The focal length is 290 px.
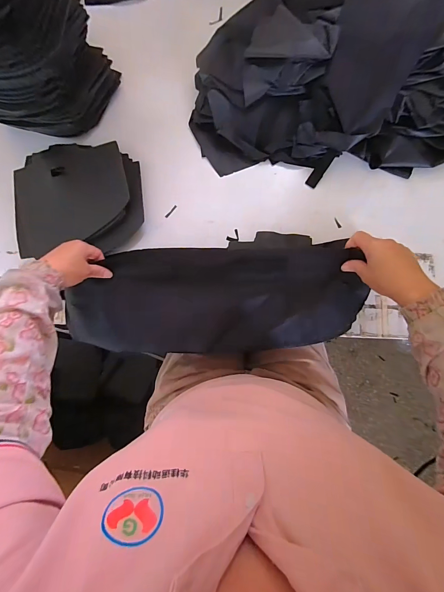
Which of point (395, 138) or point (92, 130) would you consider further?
point (92, 130)

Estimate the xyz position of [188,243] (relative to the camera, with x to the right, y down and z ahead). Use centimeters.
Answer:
(-6.5, -10.1, 56.6)

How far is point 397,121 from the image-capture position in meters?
0.501

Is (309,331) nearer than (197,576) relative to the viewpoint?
No

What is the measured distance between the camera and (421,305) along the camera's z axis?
14.37 inches

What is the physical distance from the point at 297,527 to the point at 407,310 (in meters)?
0.289

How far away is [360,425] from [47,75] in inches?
56.50

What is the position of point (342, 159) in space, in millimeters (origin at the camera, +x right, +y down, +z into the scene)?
(224, -255, 545)

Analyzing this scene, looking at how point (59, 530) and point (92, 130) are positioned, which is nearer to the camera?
point (59, 530)

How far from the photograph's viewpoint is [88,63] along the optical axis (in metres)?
0.542

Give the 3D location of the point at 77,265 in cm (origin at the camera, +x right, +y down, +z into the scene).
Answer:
(-22.0, -4.6, 44.8)

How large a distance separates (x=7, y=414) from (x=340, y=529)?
338 mm

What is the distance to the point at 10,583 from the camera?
18.5 cm

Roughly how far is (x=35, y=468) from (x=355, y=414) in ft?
4.006

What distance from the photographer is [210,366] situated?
0.565m

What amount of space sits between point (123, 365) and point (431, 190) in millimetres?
1080

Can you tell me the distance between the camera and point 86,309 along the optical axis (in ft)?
1.769

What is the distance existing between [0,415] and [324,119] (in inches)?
24.31

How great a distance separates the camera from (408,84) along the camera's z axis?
46.6cm

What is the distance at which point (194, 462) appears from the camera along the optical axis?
0.913 feet

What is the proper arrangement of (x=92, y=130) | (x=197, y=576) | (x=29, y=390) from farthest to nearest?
(x=92, y=130) > (x=29, y=390) > (x=197, y=576)

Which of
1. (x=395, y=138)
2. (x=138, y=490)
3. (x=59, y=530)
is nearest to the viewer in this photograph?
(x=59, y=530)

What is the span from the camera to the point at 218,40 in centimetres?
51.5
